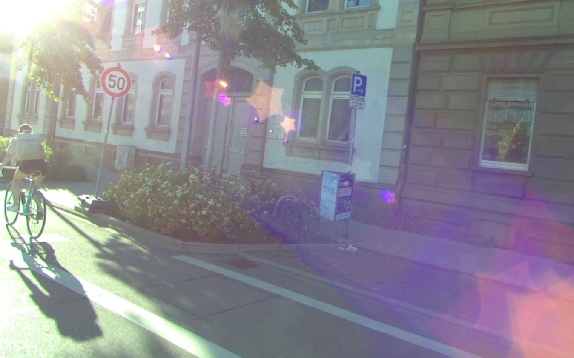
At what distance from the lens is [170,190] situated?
7.57 m

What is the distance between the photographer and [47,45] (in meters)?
12.9

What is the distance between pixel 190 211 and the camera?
727 cm

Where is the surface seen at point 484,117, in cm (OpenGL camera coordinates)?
(445, 133, -911)

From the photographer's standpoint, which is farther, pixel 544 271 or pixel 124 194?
pixel 124 194

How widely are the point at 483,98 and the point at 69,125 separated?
1878cm

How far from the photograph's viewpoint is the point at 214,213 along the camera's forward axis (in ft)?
23.5

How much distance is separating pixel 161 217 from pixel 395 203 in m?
5.51

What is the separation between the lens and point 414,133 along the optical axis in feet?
32.6

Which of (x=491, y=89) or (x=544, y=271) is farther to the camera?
(x=491, y=89)

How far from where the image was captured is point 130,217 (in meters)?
7.67

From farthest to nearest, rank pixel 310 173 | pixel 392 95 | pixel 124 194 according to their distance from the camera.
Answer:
pixel 310 173 → pixel 392 95 → pixel 124 194

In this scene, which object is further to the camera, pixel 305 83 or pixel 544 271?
pixel 305 83

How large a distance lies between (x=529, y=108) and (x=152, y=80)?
13.4m

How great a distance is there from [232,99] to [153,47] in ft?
15.2

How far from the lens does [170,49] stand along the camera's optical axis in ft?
52.6

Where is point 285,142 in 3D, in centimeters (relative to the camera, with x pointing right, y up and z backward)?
(-3, 107, -1257)

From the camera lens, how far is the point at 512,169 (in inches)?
346

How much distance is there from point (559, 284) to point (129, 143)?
15.8 m

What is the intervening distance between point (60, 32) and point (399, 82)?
10.4 metres

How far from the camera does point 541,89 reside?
27.3 feet

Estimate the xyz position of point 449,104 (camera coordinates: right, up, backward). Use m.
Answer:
(3.76, 1.66, -9.45)

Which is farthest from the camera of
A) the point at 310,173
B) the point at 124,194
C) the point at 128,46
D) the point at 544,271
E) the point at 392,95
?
the point at 128,46
